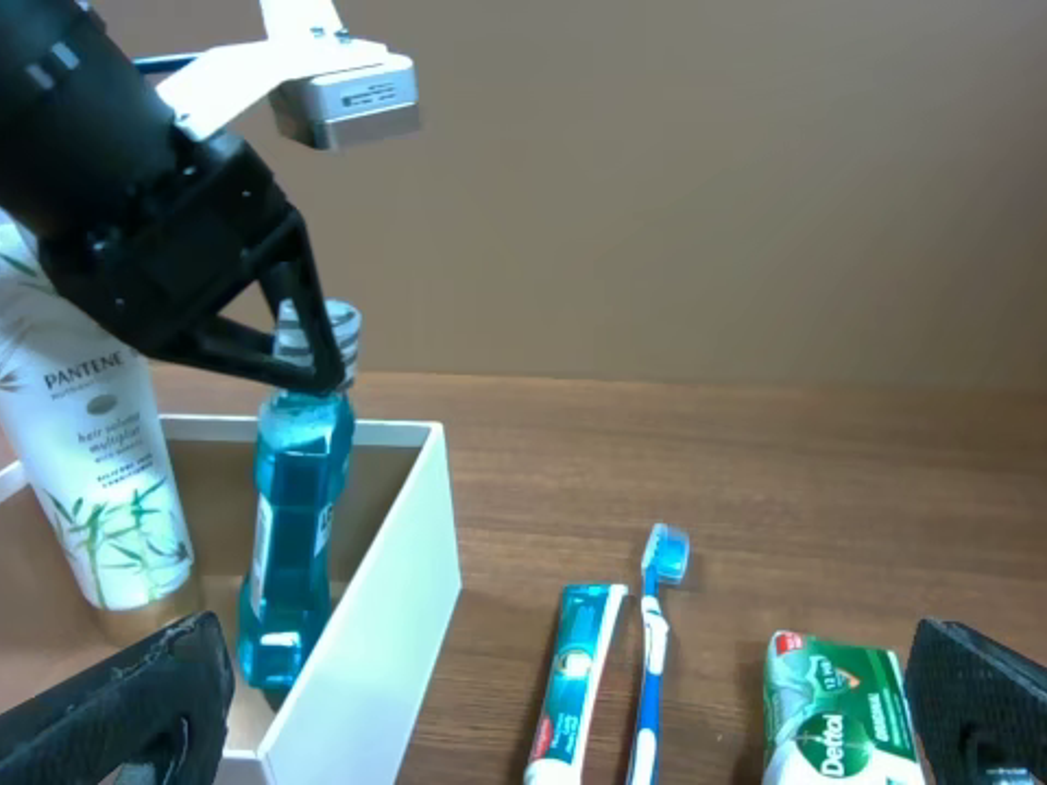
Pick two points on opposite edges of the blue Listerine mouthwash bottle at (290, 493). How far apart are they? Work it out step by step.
Physical span ~ 2.9 cm
Opposite edges: (258, 490), (336, 499)
Span in the image = sqrt((336 - 258)**2 + (499 - 490)**2) = 79 px
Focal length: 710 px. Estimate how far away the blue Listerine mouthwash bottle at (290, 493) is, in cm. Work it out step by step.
Depth = focal length * physical span / span in the image = 710 * 2.9 / 79 = 26.1 cm
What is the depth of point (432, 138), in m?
0.557
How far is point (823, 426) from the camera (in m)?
0.554
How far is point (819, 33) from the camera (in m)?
0.495
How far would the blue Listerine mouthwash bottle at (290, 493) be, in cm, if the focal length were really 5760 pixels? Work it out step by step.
Depth = focal length * physical span / span in the image = 5760 * 2.9 / 79 = 211.4 cm
